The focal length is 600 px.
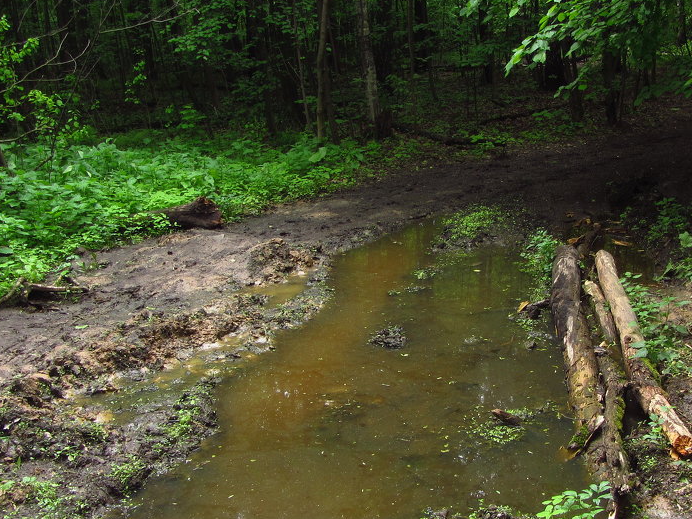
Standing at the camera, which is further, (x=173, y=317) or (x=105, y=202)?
(x=105, y=202)

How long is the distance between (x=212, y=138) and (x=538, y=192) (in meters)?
10.3

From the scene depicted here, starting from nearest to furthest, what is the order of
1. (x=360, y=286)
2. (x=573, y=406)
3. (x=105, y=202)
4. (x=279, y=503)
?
(x=279, y=503)
(x=573, y=406)
(x=360, y=286)
(x=105, y=202)

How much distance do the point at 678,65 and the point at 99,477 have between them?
9.82m

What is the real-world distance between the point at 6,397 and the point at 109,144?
399 inches

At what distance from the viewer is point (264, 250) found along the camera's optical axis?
9704 mm

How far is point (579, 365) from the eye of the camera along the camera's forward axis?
562 cm

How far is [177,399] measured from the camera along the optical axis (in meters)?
5.84

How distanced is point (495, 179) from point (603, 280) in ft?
20.2

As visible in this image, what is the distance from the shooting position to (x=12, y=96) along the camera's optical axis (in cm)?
1373

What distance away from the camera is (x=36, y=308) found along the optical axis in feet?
25.3

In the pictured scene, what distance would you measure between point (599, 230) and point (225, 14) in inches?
488

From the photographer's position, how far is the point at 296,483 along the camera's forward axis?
4.62 metres

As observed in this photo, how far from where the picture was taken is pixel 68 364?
6252mm

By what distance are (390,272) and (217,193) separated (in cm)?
495

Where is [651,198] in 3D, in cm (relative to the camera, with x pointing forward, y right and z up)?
(1026, 544, 109)

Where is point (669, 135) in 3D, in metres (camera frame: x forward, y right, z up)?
(13.80, 7.74, 2.97)

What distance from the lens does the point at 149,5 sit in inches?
919

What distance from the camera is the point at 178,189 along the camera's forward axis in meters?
12.3

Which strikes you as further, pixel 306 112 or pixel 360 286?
pixel 306 112

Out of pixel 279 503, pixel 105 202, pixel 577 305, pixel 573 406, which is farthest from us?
pixel 105 202

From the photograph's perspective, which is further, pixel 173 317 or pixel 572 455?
pixel 173 317

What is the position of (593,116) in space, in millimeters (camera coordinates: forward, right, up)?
(16745, 7092, 4089)
